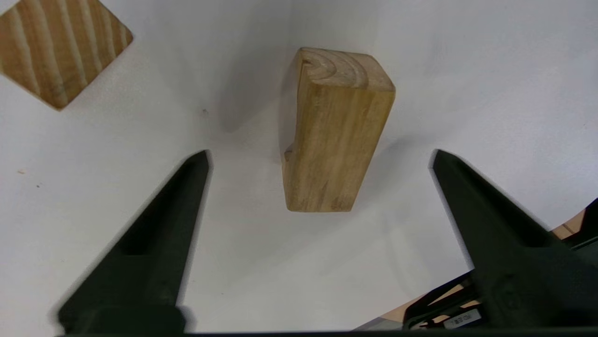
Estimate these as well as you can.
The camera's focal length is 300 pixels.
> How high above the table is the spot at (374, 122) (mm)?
Its height is 30 mm.
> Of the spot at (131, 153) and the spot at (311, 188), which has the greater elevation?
It's the spot at (311, 188).
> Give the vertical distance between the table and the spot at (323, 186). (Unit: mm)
It's 30 mm up.
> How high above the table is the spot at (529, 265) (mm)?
Its height is 82 mm.
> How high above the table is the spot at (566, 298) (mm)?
Its height is 92 mm.
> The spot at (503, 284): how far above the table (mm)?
It's 81 mm up.
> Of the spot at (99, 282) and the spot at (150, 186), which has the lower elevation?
It's the spot at (150, 186).
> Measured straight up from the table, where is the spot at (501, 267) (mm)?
It's 77 mm up.
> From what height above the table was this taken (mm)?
The camera is at 114 mm.
